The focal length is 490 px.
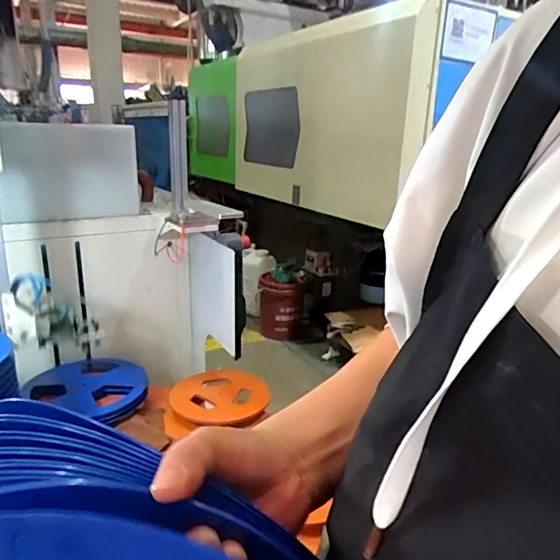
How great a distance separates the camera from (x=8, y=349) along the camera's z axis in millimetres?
1006

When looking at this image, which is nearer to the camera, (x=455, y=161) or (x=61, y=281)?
(x=455, y=161)

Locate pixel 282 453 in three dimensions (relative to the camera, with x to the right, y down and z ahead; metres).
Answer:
(0.001, 0.104, 0.291)

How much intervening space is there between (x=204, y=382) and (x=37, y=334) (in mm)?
458

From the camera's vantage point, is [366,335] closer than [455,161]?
No

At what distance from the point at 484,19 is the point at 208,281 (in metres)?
1.683

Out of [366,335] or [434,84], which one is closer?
[434,84]

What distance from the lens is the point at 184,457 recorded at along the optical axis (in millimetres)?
232

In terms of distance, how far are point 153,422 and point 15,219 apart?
0.650 m

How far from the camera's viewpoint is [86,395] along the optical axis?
4.116 feet

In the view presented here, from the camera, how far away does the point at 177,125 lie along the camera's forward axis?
5.052ft

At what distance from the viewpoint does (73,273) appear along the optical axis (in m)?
1.396

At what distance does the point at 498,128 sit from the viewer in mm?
228

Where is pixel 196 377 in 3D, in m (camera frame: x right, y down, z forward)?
(-0.246, 0.285, 1.419)

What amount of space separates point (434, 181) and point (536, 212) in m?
0.068

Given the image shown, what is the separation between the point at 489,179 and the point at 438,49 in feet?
6.797

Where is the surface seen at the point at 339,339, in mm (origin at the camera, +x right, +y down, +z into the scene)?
(317, 318, 2580)

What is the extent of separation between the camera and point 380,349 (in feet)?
1.207

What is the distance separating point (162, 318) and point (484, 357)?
1.545m

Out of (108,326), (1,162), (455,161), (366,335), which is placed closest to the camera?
(455,161)

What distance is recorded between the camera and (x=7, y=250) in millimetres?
1311

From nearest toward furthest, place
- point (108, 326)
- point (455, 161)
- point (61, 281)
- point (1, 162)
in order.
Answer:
1. point (455, 161)
2. point (1, 162)
3. point (61, 281)
4. point (108, 326)

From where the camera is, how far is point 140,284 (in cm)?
156.5
